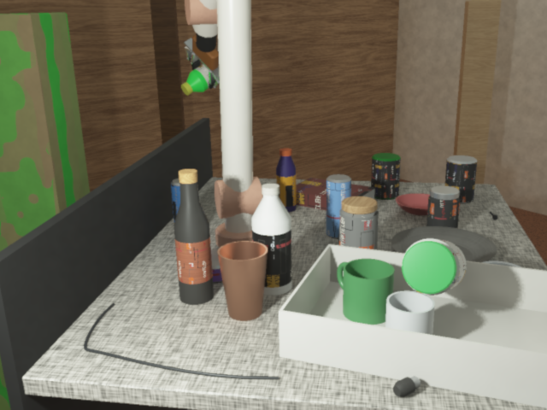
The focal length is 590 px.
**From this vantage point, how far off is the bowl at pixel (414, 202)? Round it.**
1.5 m

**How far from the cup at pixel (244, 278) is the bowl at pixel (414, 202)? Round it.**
0.7 m

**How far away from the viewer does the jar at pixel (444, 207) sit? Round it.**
1.3 m

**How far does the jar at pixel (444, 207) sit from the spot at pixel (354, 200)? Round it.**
0.3 m

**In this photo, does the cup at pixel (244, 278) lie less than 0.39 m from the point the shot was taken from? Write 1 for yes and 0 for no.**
0

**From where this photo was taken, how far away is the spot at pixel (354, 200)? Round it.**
1.1 m

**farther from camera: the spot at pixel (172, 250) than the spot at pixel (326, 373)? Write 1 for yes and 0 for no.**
1

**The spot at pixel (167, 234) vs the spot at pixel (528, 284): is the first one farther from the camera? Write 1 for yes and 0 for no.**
1

